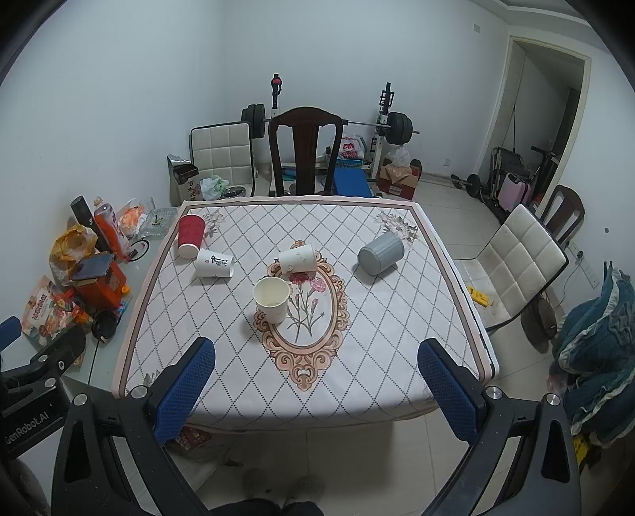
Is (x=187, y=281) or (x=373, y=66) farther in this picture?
(x=373, y=66)

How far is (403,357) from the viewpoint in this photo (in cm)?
48.7

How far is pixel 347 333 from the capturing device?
1.716 ft

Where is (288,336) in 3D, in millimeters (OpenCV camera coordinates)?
(-59, 144, 511)

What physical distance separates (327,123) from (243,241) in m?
0.962

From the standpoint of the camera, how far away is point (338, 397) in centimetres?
42.7

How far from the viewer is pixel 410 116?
82.70 inches

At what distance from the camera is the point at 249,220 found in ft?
2.504

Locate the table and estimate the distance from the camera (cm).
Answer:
(457,278), 64.6 cm

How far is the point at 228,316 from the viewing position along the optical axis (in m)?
0.534

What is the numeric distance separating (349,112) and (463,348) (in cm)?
235.6

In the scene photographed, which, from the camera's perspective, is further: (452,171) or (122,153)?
(452,171)

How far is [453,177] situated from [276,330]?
3.166 metres

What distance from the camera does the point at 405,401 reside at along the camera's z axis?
42.3cm

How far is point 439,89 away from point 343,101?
109.6 cm

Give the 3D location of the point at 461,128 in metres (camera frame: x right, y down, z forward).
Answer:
(1.744, -1.690, 2.170)

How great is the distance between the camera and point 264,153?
7.586ft

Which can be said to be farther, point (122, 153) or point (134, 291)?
point (122, 153)
